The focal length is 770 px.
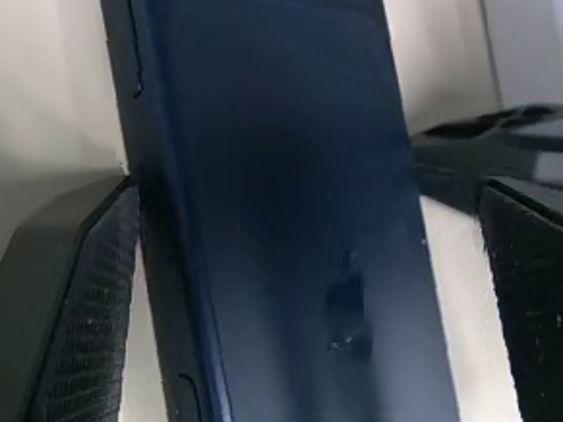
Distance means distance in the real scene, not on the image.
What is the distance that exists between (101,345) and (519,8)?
0.682 ft

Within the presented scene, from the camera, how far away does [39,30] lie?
3.93 inches

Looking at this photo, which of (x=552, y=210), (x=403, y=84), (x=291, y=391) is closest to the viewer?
(x=552, y=210)

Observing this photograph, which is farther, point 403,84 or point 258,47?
point 403,84

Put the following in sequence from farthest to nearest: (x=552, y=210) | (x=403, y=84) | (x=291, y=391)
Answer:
(x=403, y=84) → (x=291, y=391) → (x=552, y=210)

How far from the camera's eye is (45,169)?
0.098 meters

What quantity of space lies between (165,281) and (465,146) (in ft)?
0.271

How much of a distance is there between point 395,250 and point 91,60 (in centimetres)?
7.6

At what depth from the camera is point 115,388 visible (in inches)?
3.59

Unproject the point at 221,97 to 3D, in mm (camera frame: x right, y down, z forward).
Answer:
(-9, -17, 114)

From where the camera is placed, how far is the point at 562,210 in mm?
86

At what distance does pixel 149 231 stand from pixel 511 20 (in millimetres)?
182

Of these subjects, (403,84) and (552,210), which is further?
(403,84)

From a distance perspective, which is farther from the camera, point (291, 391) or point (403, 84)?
point (403, 84)

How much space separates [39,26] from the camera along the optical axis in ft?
0.327

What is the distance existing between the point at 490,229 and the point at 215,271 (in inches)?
1.50

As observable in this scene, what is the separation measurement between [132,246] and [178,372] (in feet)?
0.064

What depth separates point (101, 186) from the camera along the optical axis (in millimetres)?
96

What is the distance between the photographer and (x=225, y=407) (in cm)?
10.6

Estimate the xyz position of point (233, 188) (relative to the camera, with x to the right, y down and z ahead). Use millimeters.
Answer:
(-7, -3, 114)

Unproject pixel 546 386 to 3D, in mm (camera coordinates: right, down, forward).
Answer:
(29, 19, 87)

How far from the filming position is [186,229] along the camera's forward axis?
10.6 centimetres

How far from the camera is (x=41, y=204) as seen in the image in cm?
9.7
